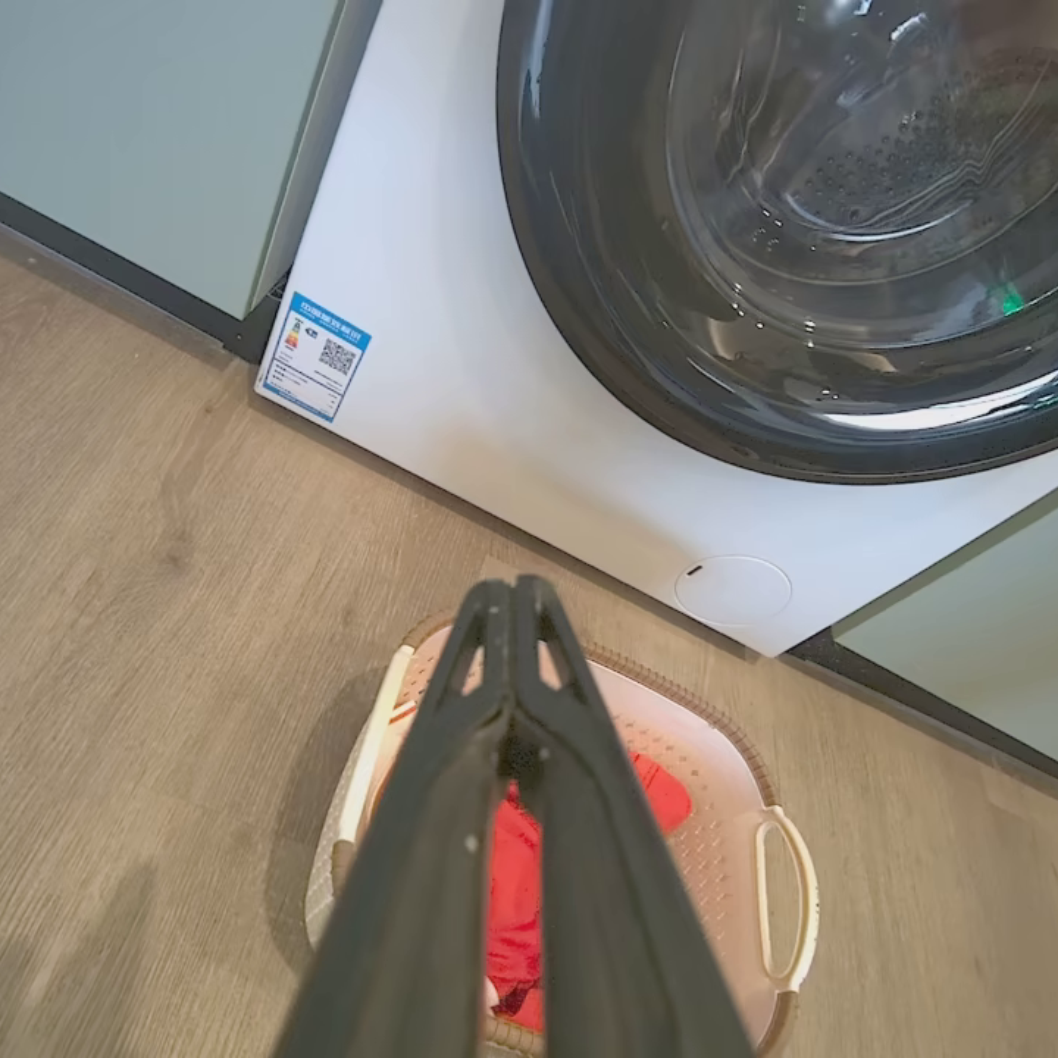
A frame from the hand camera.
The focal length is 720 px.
> Is the label at <315, 357> small enough across to fit a 20 cm opening? Yes or no?
Yes.
